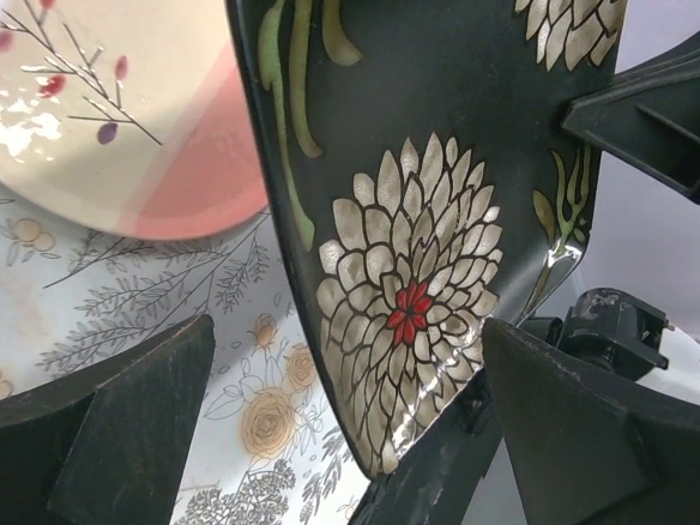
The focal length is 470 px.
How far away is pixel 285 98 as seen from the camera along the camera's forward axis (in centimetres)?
10.7

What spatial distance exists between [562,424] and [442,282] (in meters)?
0.11

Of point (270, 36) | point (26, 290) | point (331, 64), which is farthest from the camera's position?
point (26, 290)

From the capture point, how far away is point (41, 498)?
0.217ft

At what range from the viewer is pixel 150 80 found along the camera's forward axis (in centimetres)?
23.4

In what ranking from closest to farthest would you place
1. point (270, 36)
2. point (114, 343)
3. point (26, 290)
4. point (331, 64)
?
point (270, 36), point (331, 64), point (26, 290), point (114, 343)

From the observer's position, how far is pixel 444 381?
20.7cm

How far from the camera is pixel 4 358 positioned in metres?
0.19

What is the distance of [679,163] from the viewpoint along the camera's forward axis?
236mm

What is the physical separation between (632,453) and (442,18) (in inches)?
5.08

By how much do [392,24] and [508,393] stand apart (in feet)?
0.34

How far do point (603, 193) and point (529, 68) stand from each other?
531 millimetres

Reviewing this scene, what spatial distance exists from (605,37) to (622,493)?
0.20 metres

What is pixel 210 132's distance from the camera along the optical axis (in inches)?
10.15

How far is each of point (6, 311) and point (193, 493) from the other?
0.13 metres

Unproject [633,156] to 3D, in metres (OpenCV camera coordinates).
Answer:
(0.142, -0.053, 0.233)

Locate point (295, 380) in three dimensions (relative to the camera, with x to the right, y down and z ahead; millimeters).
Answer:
(-35, 76, 300)

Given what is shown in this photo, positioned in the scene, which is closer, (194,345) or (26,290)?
(194,345)

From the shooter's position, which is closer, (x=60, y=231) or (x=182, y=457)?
(x=182, y=457)

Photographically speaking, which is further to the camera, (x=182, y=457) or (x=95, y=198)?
(x=95, y=198)

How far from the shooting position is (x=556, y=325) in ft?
1.51

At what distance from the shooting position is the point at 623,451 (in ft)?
0.23

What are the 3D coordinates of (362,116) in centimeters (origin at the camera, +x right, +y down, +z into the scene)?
(0.4, -4.1, 13.4)
